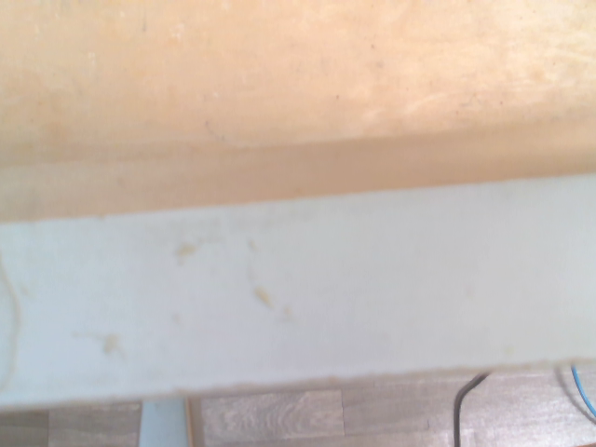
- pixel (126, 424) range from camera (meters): 0.856
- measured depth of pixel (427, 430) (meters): 0.840
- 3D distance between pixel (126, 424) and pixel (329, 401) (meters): 0.307
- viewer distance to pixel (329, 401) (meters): 0.853
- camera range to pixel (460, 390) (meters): 0.851
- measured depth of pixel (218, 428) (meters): 0.850
